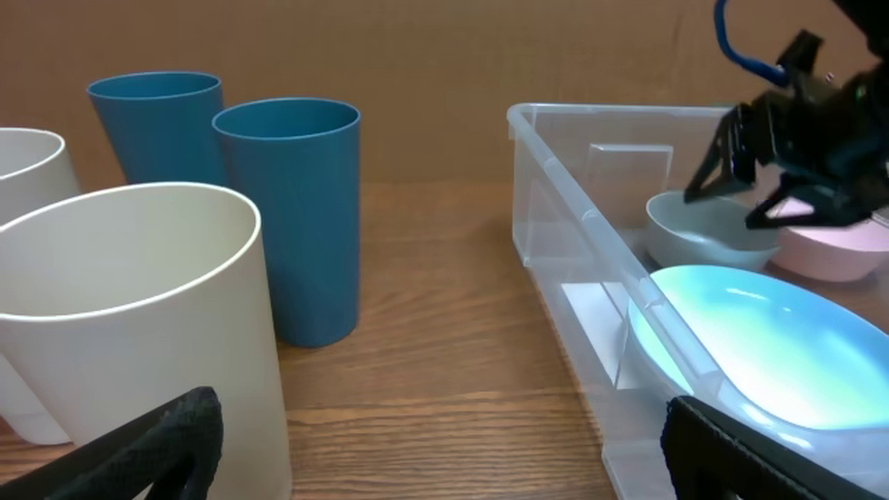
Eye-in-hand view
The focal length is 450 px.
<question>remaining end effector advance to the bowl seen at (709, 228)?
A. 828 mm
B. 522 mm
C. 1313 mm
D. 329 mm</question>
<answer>D. 329 mm</answer>
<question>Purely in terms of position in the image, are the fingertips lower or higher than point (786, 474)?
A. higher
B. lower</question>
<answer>A. higher</answer>
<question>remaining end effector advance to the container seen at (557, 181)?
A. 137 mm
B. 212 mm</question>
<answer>B. 212 mm</answer>
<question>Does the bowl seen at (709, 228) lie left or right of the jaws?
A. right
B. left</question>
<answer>A. right</answer>
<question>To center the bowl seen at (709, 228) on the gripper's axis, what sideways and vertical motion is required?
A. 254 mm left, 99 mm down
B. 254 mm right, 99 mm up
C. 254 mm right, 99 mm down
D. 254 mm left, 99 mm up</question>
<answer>C. 254 mm right, 99 mm down</answer>
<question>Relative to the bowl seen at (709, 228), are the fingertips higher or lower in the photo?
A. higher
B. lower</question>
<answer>B. lower</answer>
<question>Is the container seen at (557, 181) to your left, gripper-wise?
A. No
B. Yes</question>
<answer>A. No</answer>
